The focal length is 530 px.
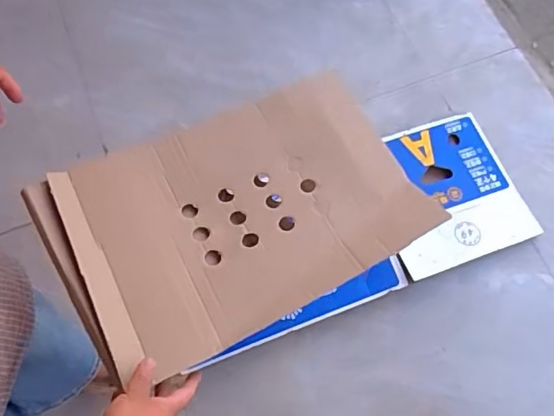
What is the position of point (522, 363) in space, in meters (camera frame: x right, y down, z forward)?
(0.517, 0.328, 1.110)

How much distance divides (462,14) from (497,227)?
0.66m

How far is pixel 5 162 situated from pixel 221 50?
2.150ft

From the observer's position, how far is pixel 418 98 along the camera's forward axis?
135.3 cm

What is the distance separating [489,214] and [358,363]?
0.45 metres

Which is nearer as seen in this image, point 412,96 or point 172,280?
point 172,280

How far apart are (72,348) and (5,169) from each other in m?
0.72

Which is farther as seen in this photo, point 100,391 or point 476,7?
point 476,7

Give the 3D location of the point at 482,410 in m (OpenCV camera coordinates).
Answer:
(0.418, 0.413, 1.073)

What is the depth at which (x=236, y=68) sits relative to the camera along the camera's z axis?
1494mm

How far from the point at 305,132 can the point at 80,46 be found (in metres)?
1.07

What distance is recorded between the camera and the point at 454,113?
51.94 inches

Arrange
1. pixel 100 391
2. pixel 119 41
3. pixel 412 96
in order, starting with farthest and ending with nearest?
pixel 119 41 → pixel 412 96 → pixel 100 391

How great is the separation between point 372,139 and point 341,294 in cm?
45.3

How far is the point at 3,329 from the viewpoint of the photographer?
664 mm

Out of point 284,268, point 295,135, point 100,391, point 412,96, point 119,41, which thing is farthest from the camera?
point 119,41

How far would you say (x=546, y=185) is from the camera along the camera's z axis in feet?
4.12

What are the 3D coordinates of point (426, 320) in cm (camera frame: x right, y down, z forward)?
(32.9, 24.8, 116.5)

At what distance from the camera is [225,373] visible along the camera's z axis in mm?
1110

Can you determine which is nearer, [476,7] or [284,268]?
[284,268]

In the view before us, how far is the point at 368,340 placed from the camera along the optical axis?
44.96 inches

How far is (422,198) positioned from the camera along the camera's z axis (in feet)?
2.28

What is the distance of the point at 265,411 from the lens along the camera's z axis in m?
1.09
